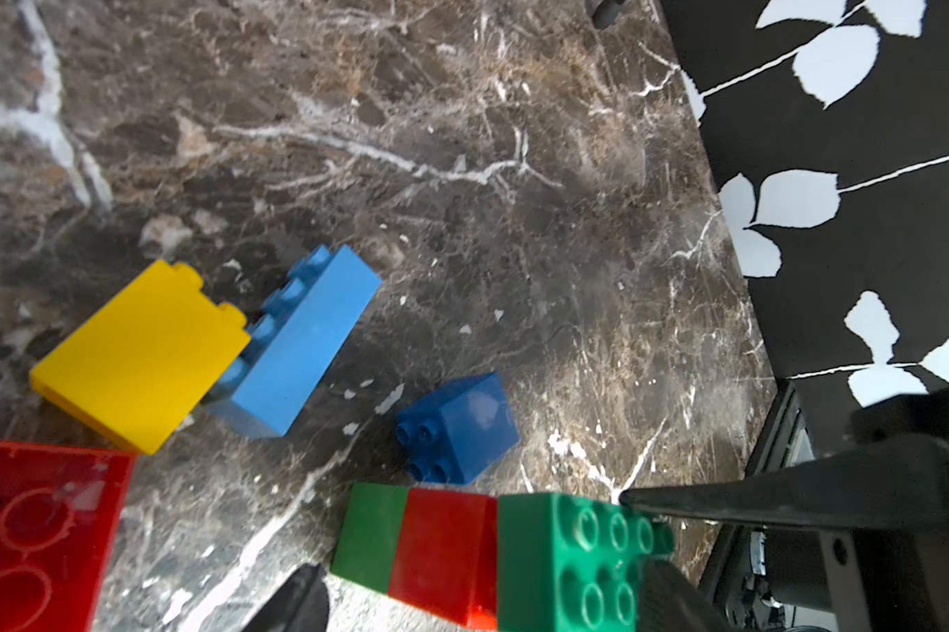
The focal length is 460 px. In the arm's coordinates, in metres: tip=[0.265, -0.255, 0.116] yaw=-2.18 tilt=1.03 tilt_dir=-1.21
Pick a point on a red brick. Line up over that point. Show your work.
Red brick: pixel (6, 561)
Spot straight below the gripper: (281, 540)
Error right in the image ~ -0.071 m
Error up in the image ~ 0.003 m
Image right, in the arm's axes = (cos(yaw), sin(yaw)) = (cos(-2.18), sin(-2.18)) = (-0.572, -0.820)
Image up, in the arm's axes = (-sin(yaw), cos(yaw)) = (0.820, -0.572)
Move = error right * image right + error up * image up = -0.071 * (-0.572, -0.820) + 0.003 * (0.820, -0.572) = (0.043, 0.057) m
New position = tip + move = (0.265, -0.255) + (0.043, 0.057) = (0.308, -0.198) m
Length of the move = sqrt(0.043**2 + 0.057**2) = 0.071 m
Lined up before moving (within 0.02 m)? 0.071 >= 0.02, so no
